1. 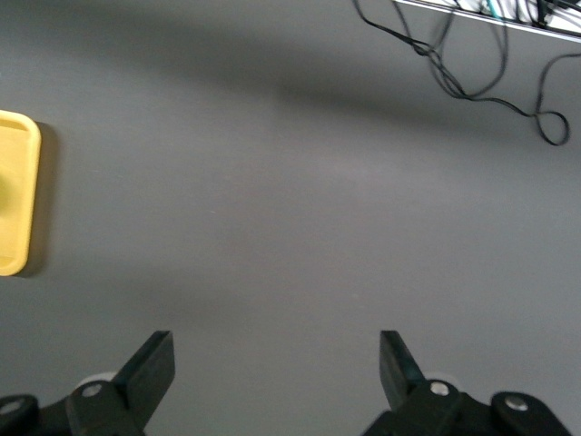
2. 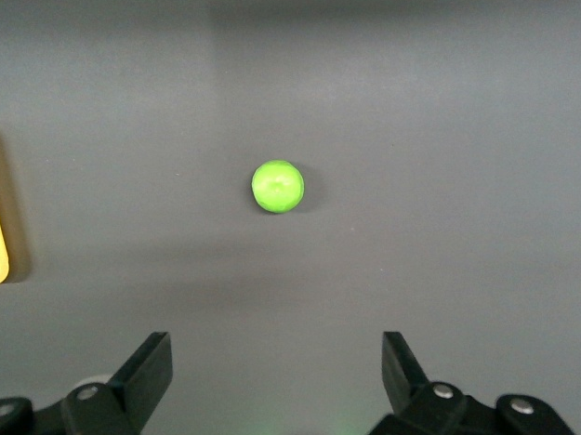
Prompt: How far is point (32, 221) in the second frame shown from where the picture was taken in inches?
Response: About 23.4 inches.

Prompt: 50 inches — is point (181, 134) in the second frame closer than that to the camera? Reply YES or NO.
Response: YES

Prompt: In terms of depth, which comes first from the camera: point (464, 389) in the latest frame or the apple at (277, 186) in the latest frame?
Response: That's the apple at (277, 186) in the latest frame.

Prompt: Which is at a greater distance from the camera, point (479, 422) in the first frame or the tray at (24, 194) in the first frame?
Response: It's the tray at (24, 194) in the first frame.

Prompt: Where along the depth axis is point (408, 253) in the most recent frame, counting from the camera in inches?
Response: About 23.5 inches from the camera.

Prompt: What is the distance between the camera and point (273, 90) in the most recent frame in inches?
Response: Depth: 21.3 inches.

